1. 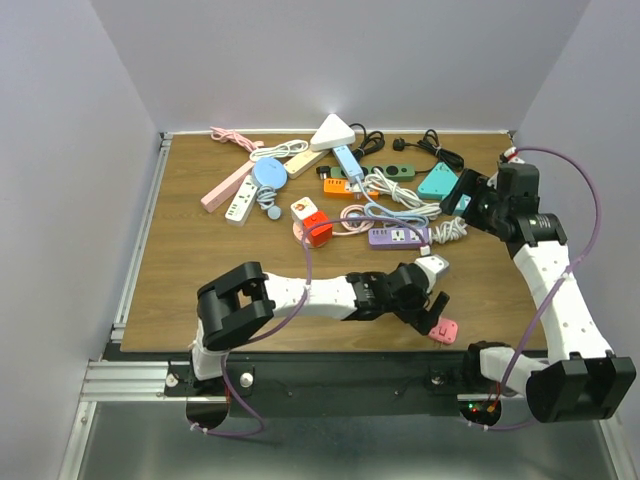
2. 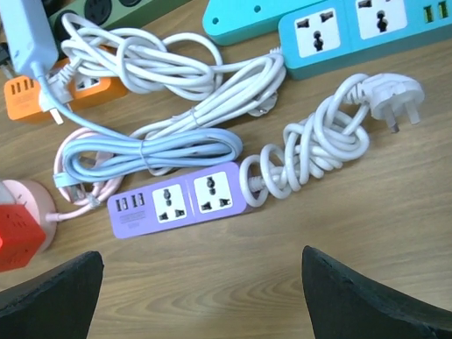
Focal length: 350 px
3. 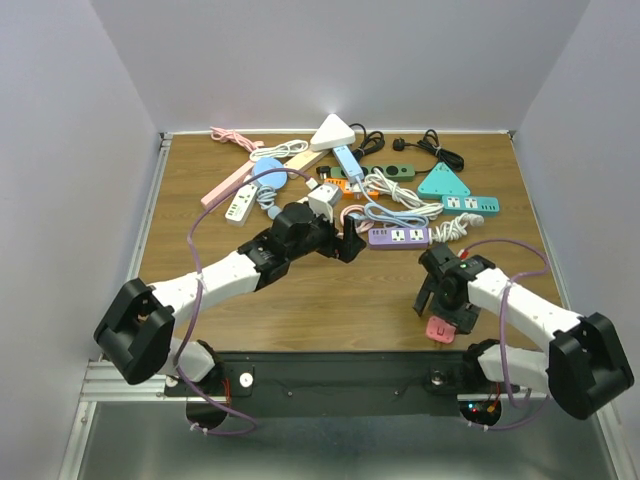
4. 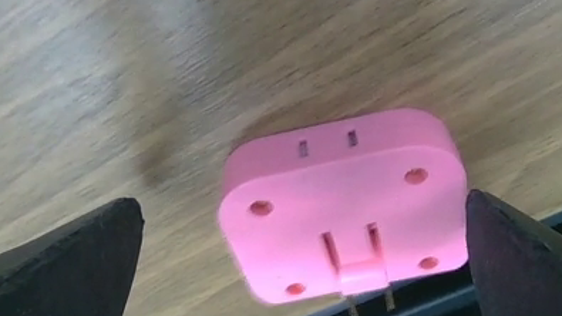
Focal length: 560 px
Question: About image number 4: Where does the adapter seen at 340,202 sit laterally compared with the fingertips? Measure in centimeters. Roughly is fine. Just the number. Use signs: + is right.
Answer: 1

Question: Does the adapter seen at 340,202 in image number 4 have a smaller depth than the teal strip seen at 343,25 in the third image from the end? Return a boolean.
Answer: True

